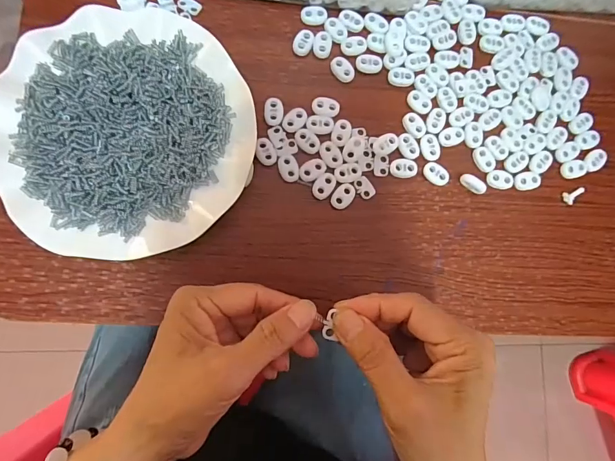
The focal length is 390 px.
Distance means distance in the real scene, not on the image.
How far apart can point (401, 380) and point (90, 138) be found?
0.267 metres

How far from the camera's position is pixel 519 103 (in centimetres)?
33.9

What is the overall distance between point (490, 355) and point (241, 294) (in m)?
0.144

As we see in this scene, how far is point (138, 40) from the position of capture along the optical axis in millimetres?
301

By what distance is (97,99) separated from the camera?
28.7 centimetres

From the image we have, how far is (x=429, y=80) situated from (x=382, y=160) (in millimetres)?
82

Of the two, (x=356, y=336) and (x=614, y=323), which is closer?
(x=356, y=336)

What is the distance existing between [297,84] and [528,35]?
0.705 ft

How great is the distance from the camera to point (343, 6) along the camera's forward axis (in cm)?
32.7

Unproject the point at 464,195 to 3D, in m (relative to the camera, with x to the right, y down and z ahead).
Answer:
(0.134, -0.030, 0.331)

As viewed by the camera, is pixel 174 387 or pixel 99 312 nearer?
pixel 174 387

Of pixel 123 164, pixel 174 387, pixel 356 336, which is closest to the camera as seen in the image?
pixel 174 387

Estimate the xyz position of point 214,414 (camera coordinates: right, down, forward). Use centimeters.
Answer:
(-4.6, 9.2, 19.5)

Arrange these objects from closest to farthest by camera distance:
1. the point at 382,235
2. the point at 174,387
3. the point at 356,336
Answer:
1. the point at 174,387
2. the point at 356,336
3. the point at 382,235

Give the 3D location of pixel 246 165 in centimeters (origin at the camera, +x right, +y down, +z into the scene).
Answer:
(-4.5, -4.8, 29.0)

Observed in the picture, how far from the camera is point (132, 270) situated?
298mm

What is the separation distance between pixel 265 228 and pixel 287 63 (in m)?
0.141

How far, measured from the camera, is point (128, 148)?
289 millimetres

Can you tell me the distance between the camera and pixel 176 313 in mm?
217

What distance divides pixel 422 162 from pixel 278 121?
125mm

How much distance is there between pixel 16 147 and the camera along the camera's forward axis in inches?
10.83

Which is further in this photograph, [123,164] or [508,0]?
[508,0]

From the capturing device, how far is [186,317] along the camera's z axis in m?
0.215
